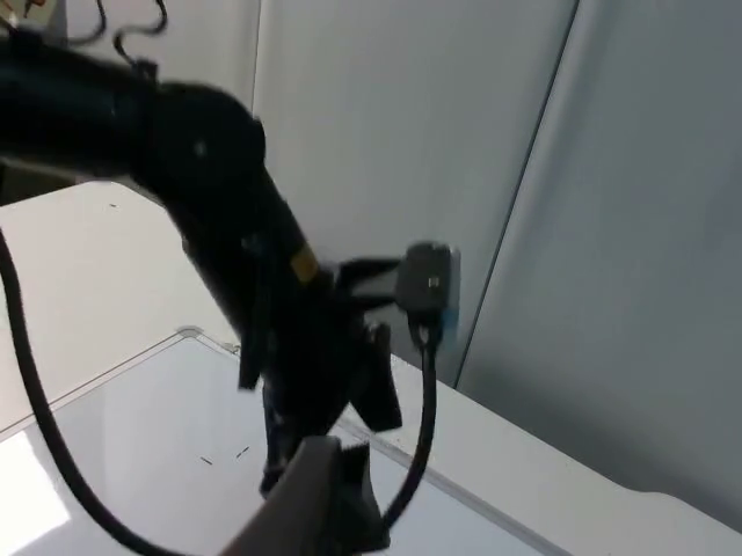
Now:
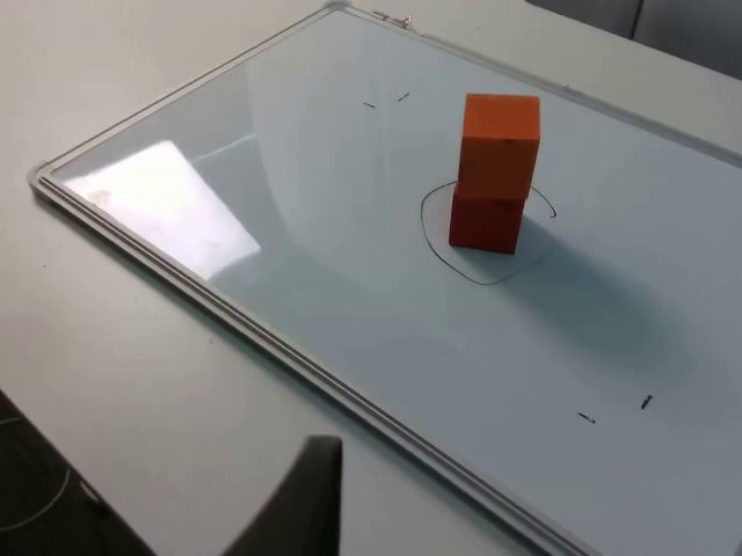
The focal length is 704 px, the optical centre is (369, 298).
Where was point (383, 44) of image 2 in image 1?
[229, 383]
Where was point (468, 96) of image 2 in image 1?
hidden
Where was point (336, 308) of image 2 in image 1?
out of view
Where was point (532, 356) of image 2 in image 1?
out of view
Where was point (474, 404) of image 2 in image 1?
out of view
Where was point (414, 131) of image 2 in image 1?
[248, 496]
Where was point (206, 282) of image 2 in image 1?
out of view
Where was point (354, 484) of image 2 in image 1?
out of view
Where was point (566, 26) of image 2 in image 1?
[400, 373]
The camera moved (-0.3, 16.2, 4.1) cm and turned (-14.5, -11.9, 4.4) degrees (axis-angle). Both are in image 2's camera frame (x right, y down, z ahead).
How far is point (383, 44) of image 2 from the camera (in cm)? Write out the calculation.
Same point in image 1: (229, 383)
Lens distortion: small
With the camera's turn undone = (229, 383) rotated by (14.5, 11.9, -4.4) degrees = (378, 208)
Shift in y = 208 - 44 = 164 px
Pixels from centre = 208 - 298 = -90 px
Depth = (focal length * move down - pixels from centre * move ahead) / shift = (704 * 16.2 - (-90) * 4.1) / 164 = (11404.8 - (-369)) / 164 = 11773.8 / 164 = 71.8 cm
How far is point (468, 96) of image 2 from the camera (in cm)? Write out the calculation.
Same point in image 1: hidden, so can't triangulate
Estimated depth ≈ 47.5 cm
